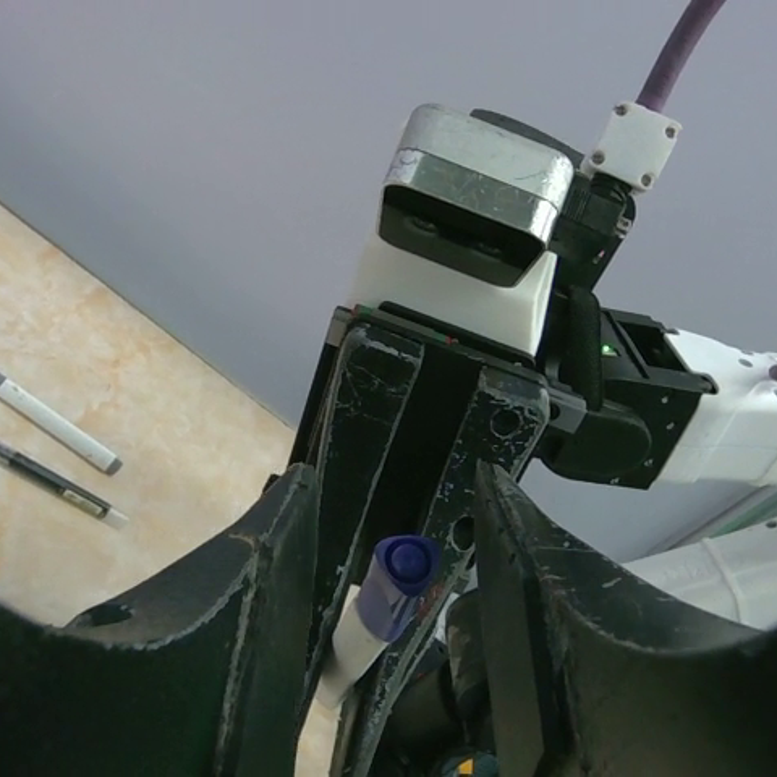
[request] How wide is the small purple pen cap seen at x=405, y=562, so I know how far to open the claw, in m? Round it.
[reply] 0.01 m
